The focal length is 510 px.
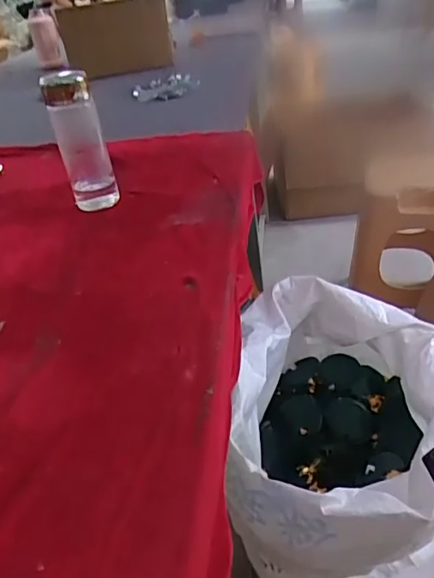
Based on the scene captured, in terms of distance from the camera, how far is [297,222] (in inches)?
90.09

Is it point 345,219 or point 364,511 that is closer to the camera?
point 364,511

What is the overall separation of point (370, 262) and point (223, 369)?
1.268m

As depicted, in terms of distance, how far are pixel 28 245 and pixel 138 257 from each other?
0.181m

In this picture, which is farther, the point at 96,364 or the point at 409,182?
the point at 409,182

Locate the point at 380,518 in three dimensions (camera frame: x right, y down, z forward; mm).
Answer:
(167, 235, 520)

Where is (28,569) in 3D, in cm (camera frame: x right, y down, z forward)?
(-12.5, 18.6, 34.1)

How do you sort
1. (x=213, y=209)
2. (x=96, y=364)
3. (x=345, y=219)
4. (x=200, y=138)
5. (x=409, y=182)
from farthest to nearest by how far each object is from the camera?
(x=345, y=219), (x=409, y=182), (x=200, y=138), (x=213, y=209), (x=96, y=364)

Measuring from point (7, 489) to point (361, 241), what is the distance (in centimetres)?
138.4

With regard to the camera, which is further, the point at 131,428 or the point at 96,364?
the point at 96,364

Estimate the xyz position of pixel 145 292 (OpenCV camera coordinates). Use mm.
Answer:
(-82, 4, 584)

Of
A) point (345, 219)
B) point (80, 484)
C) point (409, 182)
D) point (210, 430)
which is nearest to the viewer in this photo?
point (80, 484)

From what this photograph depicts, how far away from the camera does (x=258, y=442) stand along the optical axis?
66.6 centimetres

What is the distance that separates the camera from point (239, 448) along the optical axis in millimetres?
596

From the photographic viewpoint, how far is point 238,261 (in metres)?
0.698

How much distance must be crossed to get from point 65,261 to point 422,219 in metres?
1.039

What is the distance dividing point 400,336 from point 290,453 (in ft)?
0.820

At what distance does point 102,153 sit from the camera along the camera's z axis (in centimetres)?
79.7

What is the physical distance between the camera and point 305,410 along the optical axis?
87.8 cm

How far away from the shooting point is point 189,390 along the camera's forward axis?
0.449 metres

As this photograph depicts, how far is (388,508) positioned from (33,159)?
855 millimetres

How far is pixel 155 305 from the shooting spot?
56.3cm

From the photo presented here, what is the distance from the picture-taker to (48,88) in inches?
26.78
